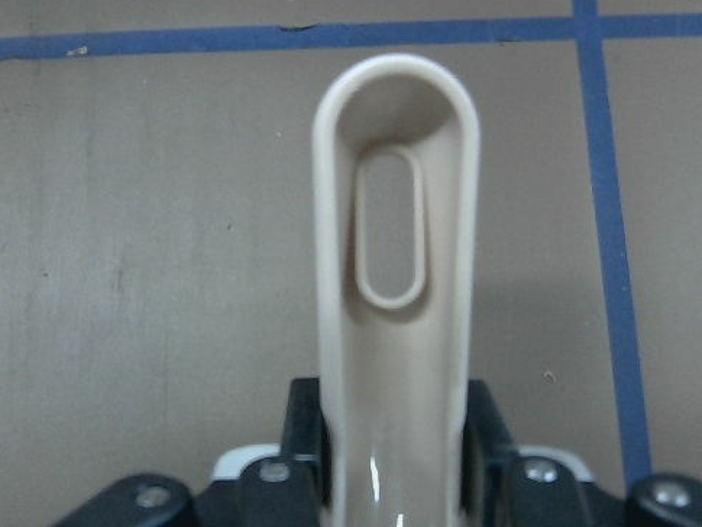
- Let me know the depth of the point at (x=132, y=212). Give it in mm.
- 244mm
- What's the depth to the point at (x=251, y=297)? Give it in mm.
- 237mm
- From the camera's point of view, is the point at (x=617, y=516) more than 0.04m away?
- Yes
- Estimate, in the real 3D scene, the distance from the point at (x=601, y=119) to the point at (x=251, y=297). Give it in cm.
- 14.6cm
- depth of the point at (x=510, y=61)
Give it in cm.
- 25.7cm
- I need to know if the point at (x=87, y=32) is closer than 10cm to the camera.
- No
